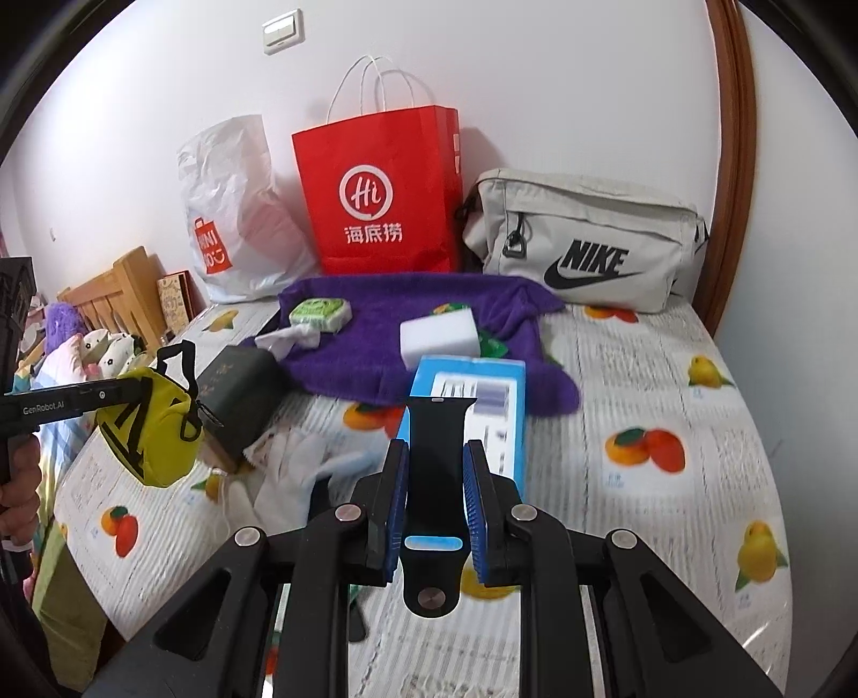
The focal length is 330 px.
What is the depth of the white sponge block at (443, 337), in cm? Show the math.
Actual size ≈ 7.8 cm
Edge pixels: (400, 346), (476, 331)
Apparent size = √((476 - 400)² + (346 - 331)²) = 77 px
Depth = focal length · actual size / apparent size = 330 · 7.8 / 77 = 33.4 cm
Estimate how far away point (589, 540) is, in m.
0.070
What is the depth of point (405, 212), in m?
0.429
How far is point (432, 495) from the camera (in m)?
0.108
